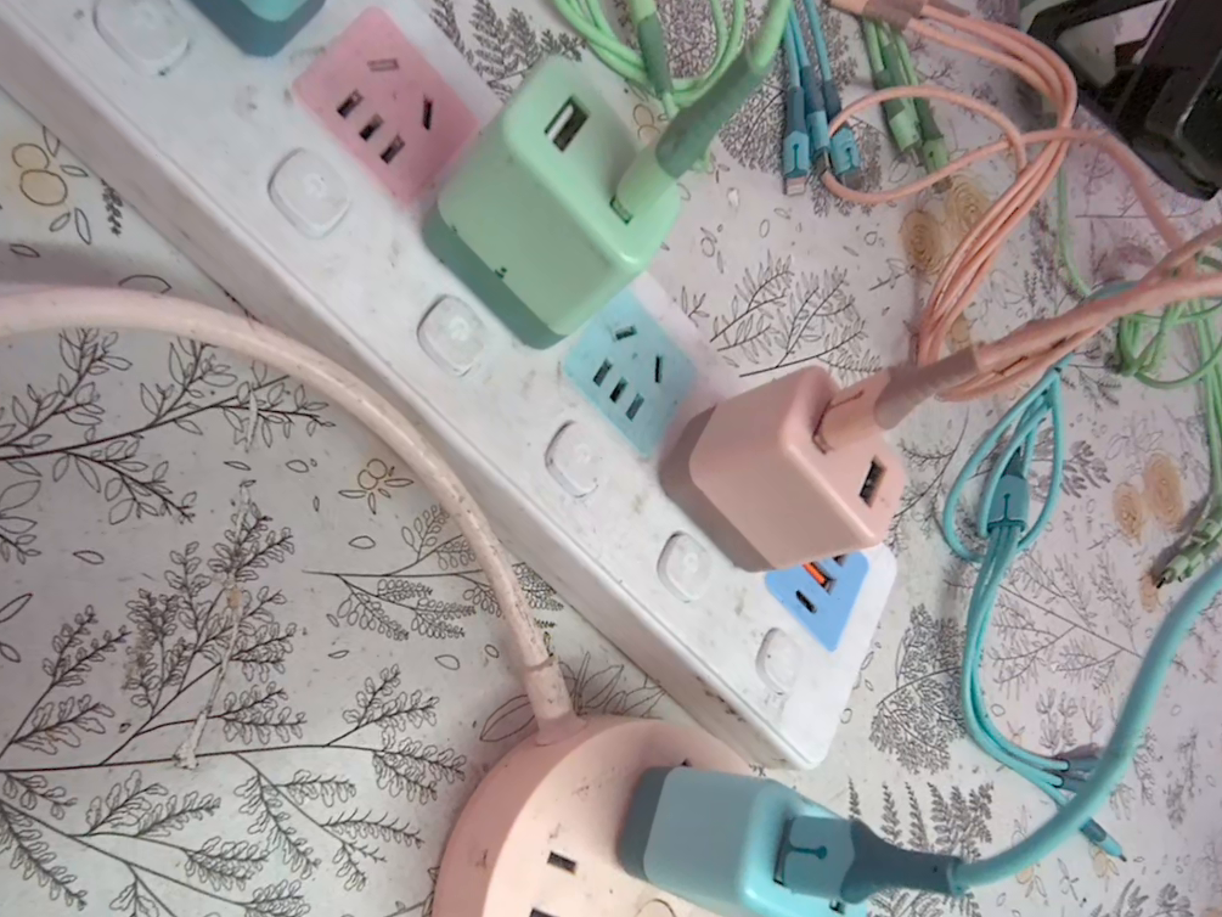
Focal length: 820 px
If a robot asked for the rightmost of the pink adapter cube near (790, 504) and the plug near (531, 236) picked the pink adapter cube near (790, 504), did it make a mistake?
[A] no [B] yes
A
Of the two ends of the x-interval covering the pink adapter cube near (790, 504) and the plug, which, left or right, is set by the pink adapter cube near (790, 504)?
[A] left [B] right
B
